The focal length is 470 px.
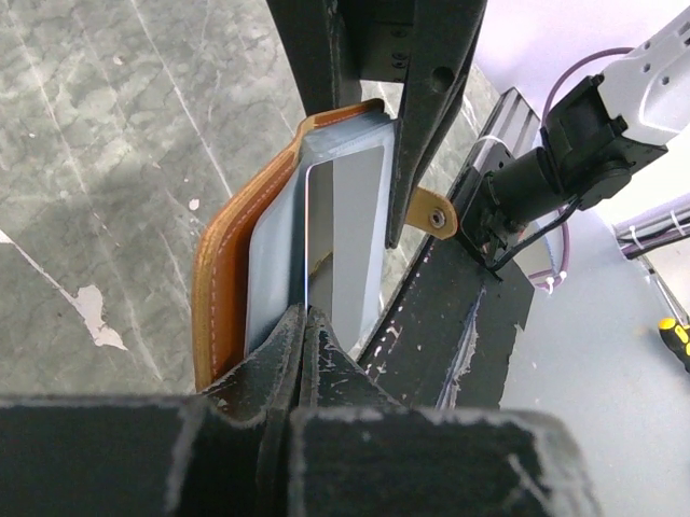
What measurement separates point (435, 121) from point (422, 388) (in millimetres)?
201

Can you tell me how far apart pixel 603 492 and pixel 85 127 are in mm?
482

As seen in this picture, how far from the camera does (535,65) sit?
0.671 m

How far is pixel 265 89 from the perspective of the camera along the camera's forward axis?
33.3cm

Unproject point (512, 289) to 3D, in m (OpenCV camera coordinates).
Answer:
(0.158, 0.029, 0.443)

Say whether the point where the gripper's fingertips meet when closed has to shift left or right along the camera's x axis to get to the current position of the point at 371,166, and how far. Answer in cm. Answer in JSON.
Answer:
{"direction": "right", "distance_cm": 2.1}

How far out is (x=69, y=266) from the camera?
0.201 m

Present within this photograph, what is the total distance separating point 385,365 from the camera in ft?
0.992

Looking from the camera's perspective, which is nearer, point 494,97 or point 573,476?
point 573,476

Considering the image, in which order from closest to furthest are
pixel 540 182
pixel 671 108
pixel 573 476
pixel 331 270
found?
pixel 573 476, pixel 331 270, pixel 671 108, pixel 540 182

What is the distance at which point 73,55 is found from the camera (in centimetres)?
24.3

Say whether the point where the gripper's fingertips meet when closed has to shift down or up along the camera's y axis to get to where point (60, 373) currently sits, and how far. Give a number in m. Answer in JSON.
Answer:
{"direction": "down", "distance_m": 0.028}

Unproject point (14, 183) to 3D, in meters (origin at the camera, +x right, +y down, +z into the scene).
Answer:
(-0.146, -0.033, 0.199)

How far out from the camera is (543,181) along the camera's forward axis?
0.432m

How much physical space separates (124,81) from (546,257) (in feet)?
1.470

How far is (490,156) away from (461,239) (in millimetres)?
155

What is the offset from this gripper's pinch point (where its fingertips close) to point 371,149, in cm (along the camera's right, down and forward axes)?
(2.0, -5.7, 1.4)

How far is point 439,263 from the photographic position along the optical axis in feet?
1.267

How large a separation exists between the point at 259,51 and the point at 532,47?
18.55 inches

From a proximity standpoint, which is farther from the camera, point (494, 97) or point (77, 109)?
point (494, 97)

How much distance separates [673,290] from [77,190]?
994 mm

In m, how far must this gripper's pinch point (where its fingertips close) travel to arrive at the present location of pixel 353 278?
0.035

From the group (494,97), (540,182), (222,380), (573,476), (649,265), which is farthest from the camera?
(649,265)

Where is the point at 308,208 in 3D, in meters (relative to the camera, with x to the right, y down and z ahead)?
(-0.011, -0.015, 0.135)

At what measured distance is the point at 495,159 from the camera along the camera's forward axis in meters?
0.529

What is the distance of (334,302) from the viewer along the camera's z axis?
0.555 ft

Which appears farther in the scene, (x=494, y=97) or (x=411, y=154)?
(x=494, y=97)
